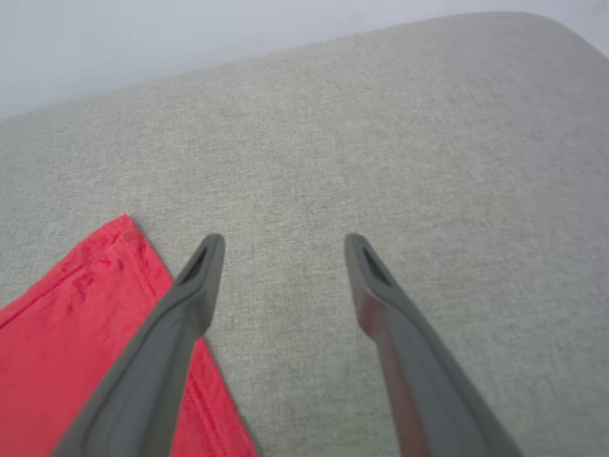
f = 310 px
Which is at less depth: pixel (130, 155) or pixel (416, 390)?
pixel (416, 390)
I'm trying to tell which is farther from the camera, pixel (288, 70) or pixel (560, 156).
pixel (288, 70)
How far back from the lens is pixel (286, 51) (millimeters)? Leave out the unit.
325
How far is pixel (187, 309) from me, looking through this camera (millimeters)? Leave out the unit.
77
